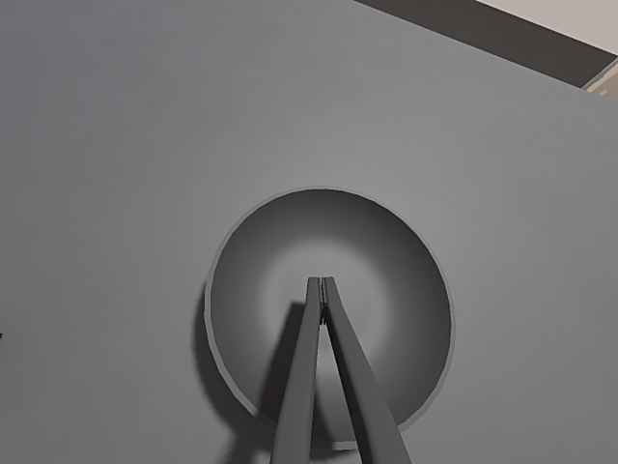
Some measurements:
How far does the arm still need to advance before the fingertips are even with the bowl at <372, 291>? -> 20 mm.
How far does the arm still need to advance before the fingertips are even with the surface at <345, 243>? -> 46 mm.
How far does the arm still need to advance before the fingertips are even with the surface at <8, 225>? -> 28 mm.
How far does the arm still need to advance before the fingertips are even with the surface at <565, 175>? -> 166 mm.
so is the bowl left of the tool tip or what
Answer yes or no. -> No.
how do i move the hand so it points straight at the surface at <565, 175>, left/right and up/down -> 301 mm right / 31 mm up.
